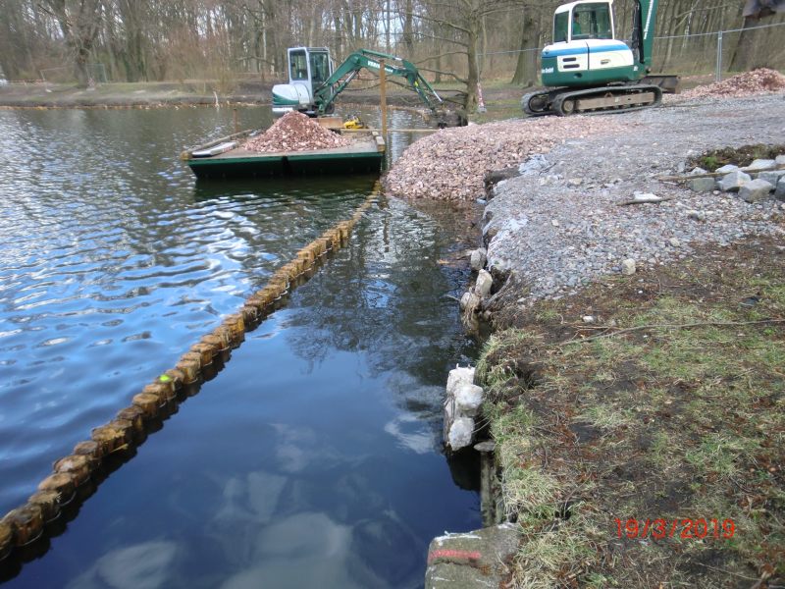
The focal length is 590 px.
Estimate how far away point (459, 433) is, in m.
3.17
